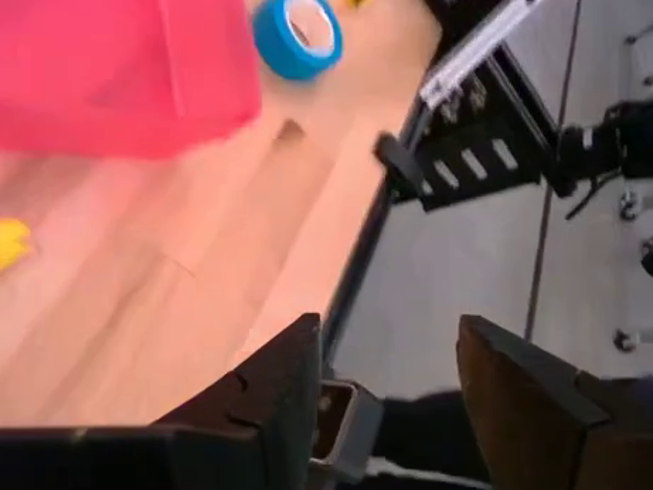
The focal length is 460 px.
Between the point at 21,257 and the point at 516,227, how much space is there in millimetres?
2362

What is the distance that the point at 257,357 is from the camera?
0.269ft

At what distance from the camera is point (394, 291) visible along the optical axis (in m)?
1.60

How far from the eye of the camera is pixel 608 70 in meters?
3.99

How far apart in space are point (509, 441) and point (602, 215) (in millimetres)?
3650

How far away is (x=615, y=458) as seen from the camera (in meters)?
0.05

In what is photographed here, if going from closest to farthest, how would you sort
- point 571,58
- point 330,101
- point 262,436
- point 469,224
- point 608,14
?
point 262,436
point 330,101
point 469,224
point 571,58
point 608,14

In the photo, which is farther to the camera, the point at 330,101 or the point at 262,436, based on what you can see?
the point at 330,101

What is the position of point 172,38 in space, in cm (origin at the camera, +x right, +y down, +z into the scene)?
(-8.7, -11.7, 26.3)

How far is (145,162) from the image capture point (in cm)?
24.5

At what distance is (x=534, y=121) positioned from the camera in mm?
567

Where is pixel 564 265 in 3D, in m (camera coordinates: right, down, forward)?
(1.367, 0.118, 2.573)

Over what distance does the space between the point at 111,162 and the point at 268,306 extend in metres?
0.12

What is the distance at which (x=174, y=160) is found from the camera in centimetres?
25.7

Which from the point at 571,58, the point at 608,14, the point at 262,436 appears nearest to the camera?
the point at 262,436

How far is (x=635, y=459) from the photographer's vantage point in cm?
4.8

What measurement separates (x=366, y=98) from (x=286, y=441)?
34.4 cm

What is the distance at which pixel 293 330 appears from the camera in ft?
0.31

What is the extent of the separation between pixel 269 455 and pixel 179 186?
8.45 inches

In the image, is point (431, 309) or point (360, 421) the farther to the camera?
point (431, 309)

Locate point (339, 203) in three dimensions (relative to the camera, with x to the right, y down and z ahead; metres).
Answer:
(0.010, -0.030, 0.335)

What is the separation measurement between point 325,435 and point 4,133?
199 millimetres
